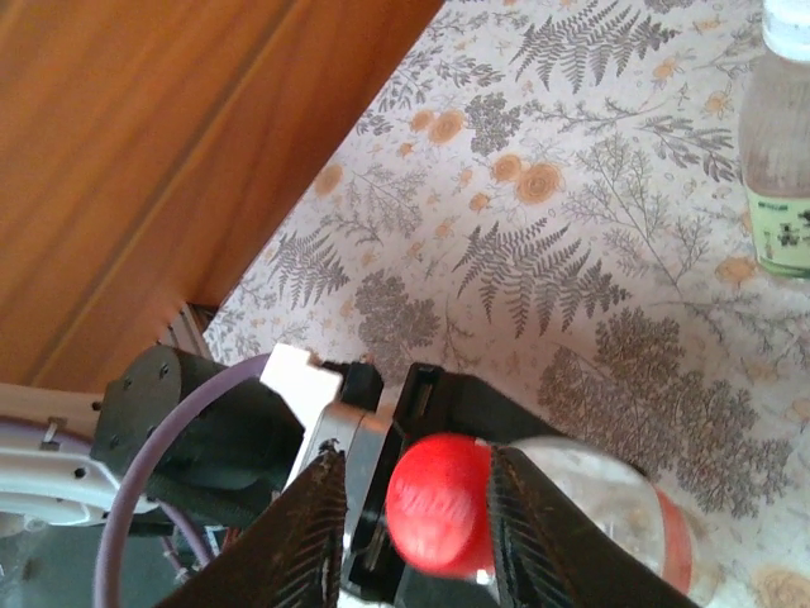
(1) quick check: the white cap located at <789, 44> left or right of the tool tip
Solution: right
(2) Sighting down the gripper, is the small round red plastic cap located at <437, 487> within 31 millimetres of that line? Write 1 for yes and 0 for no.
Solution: 1
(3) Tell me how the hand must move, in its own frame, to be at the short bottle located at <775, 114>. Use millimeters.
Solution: 137 millimetres right / 54 millimetres up / 127 millimetres forward
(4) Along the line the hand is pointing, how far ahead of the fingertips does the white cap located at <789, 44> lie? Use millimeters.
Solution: around 107 millimetres
